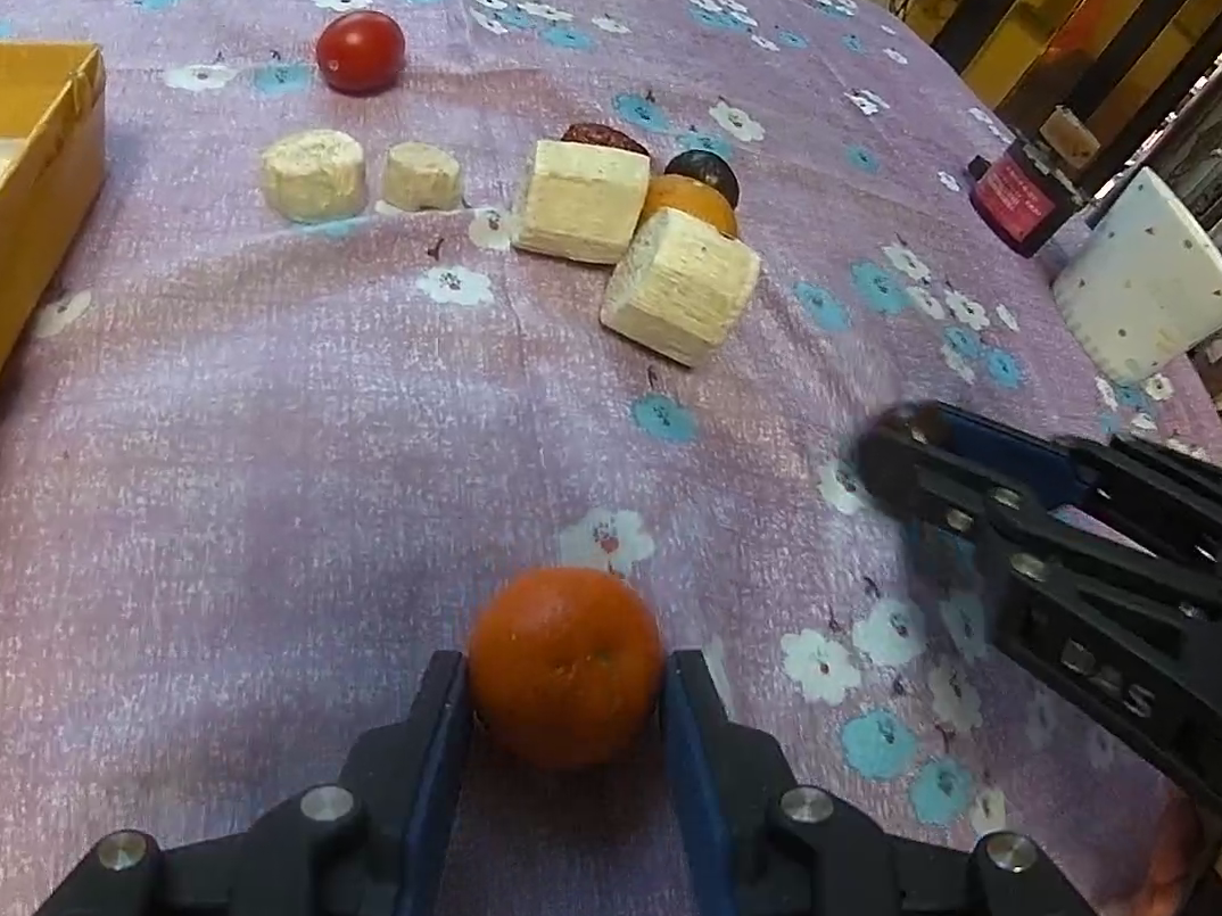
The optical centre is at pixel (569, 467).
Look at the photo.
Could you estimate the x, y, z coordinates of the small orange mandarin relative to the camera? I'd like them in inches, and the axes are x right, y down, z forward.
(0.0, 1.1, 4.2)
